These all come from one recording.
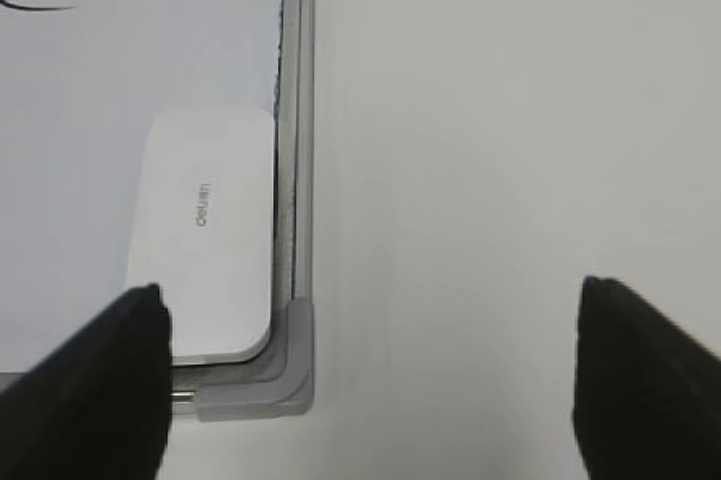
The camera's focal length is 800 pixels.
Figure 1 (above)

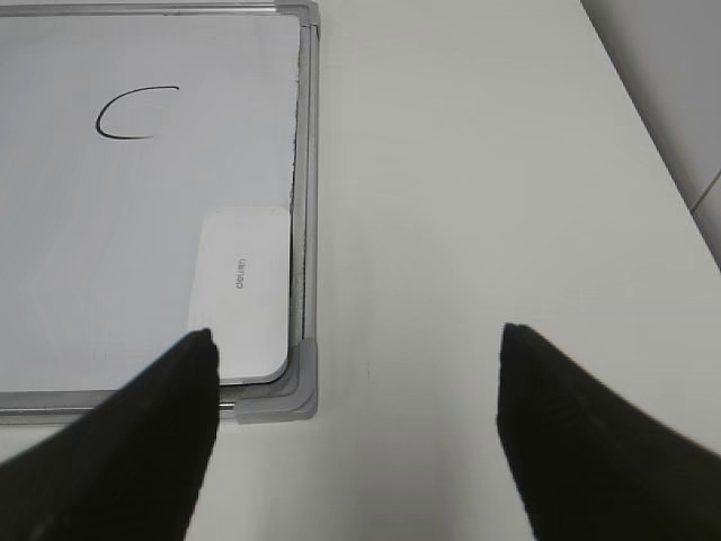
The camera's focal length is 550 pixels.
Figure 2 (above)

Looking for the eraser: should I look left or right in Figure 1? left
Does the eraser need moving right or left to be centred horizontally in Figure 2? right
